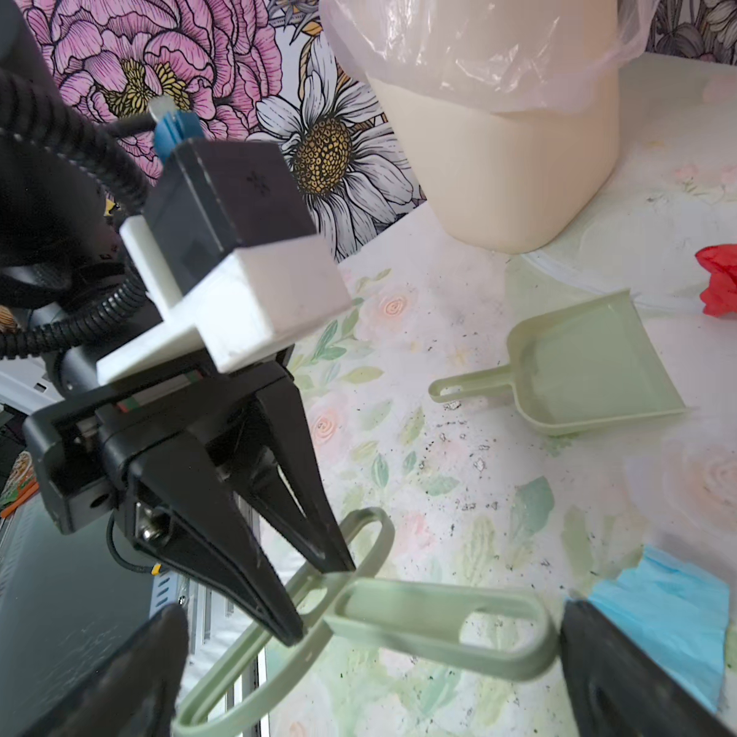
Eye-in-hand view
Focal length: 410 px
<question>From the camera's perspective, if the gripper moves sideways to knock the pale green plastic dustpan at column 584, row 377 aside, is the gripper side closest to the pale green plastic dustpan its left or right? Format: JSON</question>
<answer>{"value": "right"}</answer>
<question>After a left-right mirror of this image, would the pale green plastic dustpan sit in the left or right half? Format: JSON</question>
<answer>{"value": "left"}</answer>
